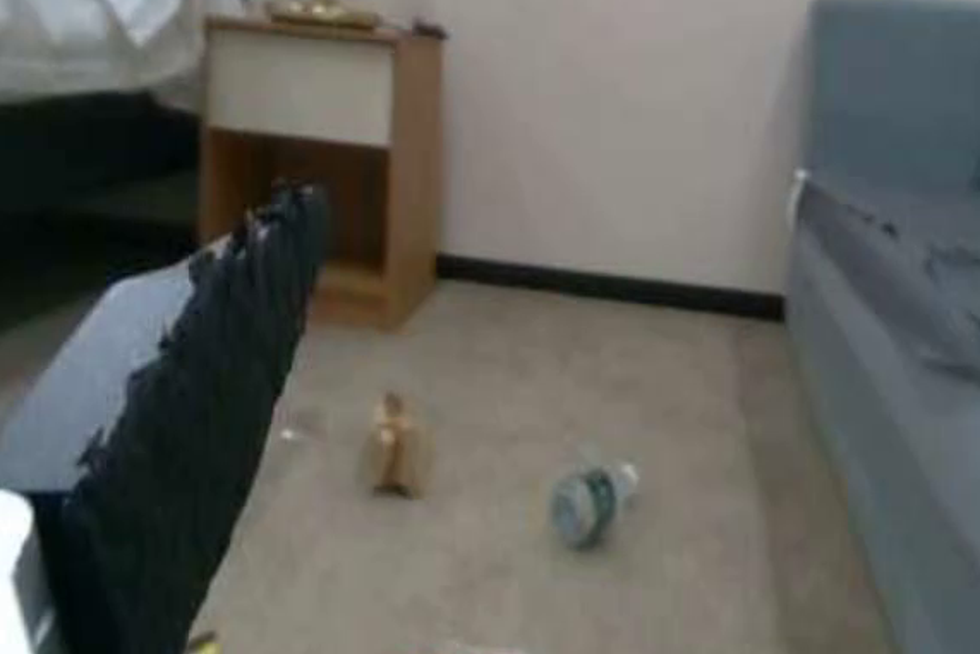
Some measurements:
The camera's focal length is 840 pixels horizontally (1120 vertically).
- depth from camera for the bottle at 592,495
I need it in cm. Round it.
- Around 103 cm.
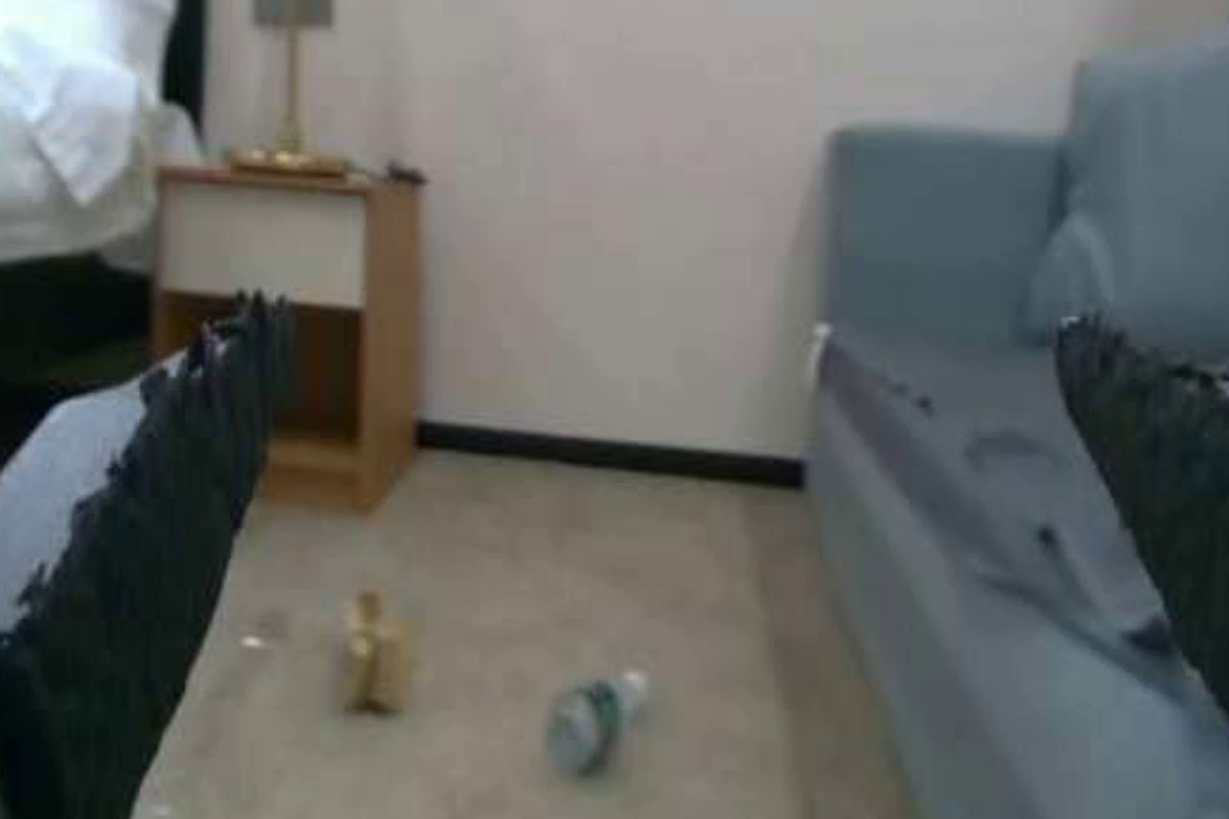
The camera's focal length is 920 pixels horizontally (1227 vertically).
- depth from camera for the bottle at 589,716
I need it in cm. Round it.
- Around 100 cm.
